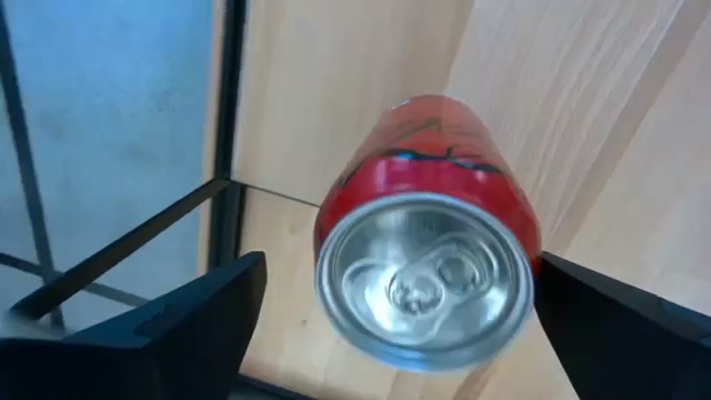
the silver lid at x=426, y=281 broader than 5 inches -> nope
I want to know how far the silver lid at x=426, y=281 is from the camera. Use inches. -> Looks like 3.6 inches.
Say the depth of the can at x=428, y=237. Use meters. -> Approximately 0.088 meters.
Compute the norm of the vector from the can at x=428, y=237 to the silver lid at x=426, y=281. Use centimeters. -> 1.2 centimeters
